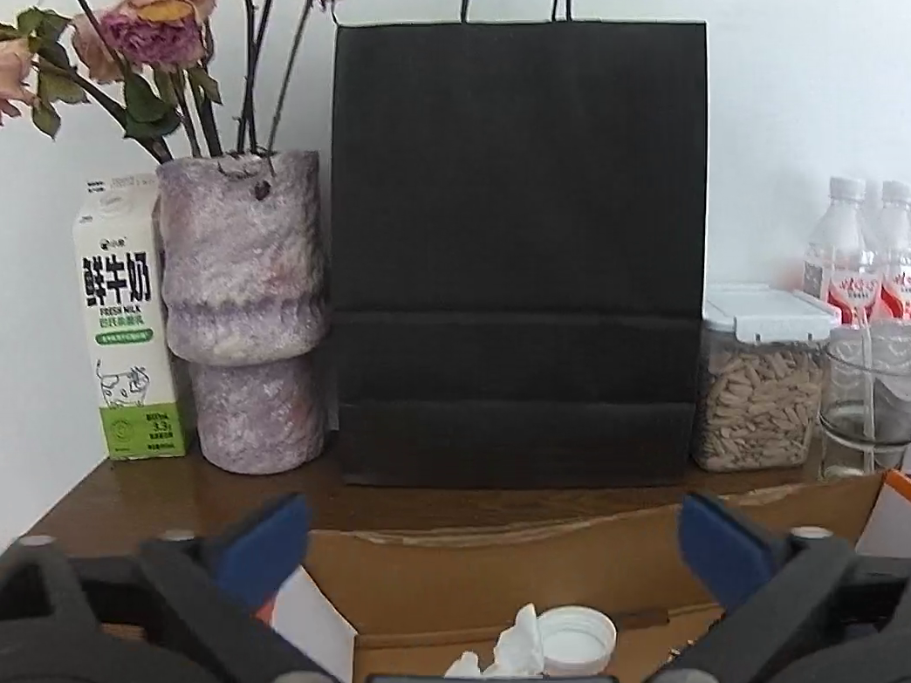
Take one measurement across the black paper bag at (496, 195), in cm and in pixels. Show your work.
Physical size ≈ 24.7 cm
Edge pixels: (332, 195), (704, 195)
Size in pixels = 704 - 332 = 372 px
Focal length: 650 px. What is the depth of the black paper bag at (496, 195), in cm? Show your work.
Distance from the camera = focal length × physical size / size in pixels = 650 × 24.7 / 372 = 43.2 cm
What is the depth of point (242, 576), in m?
0.106
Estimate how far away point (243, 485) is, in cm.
45.7
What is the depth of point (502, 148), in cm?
41.3
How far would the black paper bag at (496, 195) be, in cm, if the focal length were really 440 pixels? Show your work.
Distance from the camera = focal length × physical size / size in pixels = 440 × 24.7 / 372 = 29.2 cm
